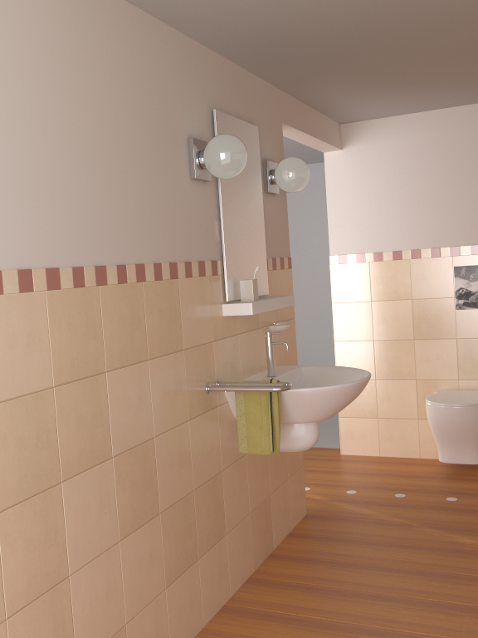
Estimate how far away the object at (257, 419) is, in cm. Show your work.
Opposite edges: (257, 392), (257, 454)
Physical size ≈ 24.8 cm
Apparent size = 454 − 392 = 62 px
Focal length ≈ 740 px
Depth = focal length × physical size ÷ apparent size = 740 × 24.8 ÷ 62 = 296.0 cm
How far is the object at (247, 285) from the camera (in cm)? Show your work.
Opposite edges: (257, 266), (257, 299)
Physical size ≈ 14.5 cm
Apparent size = 299 − 266 = 33 px
Depth = focal length × physical size ÷ apparent size = 740 × 14.5 ÷ 33 = 325.2 cm
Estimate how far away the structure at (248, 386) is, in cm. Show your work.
Opposite edges: (205, 386), (291, 385)
Physical size ≈ 33.8 cm
Apparent size = √((291 − 205)² + (386 − 385)²) = 86 px
Depth = focal length × physical size ÷ apparent size = 740 × 33.8 ÷ 86 = 290.8 cm
